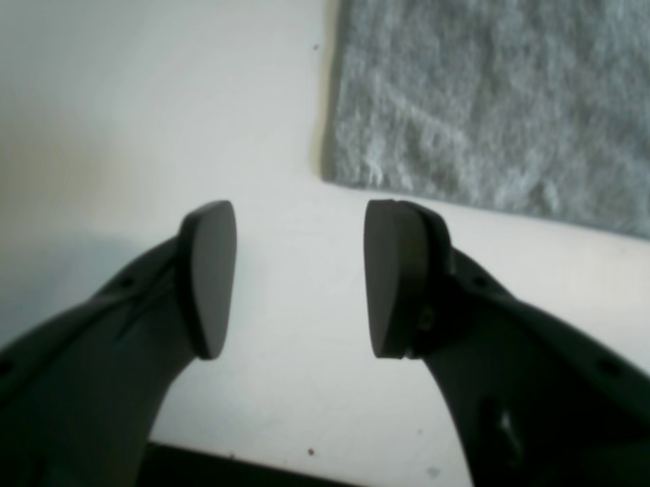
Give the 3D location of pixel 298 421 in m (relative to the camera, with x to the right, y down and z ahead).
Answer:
(-0.012, 0.080, 0.163)

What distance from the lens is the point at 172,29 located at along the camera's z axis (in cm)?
18.5

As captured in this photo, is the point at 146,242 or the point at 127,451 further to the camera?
the point at 146,242

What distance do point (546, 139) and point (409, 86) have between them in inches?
2.67

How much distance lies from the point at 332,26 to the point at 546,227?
0.461 feet

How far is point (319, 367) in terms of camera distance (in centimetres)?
16.6

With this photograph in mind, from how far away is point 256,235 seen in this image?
17.3cm

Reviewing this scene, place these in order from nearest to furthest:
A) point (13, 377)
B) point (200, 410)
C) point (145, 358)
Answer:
point (13, 377), point (145, 358), point (200, 410)

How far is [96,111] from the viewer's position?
0.181 m

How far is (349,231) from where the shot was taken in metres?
0.173

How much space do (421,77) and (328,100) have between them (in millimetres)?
46

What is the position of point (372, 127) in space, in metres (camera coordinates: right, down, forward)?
(0.022, -0.055, 0.176)

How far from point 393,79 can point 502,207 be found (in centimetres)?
7.9

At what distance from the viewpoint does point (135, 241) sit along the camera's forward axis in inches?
6.82

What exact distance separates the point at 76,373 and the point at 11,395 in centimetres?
1.1

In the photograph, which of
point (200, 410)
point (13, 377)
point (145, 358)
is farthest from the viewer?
point (200, 410)

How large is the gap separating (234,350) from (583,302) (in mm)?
159

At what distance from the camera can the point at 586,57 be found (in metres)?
0.179

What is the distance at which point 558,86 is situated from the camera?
0.178 m

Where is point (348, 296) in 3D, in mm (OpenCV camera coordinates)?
(10, 24, 169)

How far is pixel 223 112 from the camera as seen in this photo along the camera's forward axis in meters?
0.180
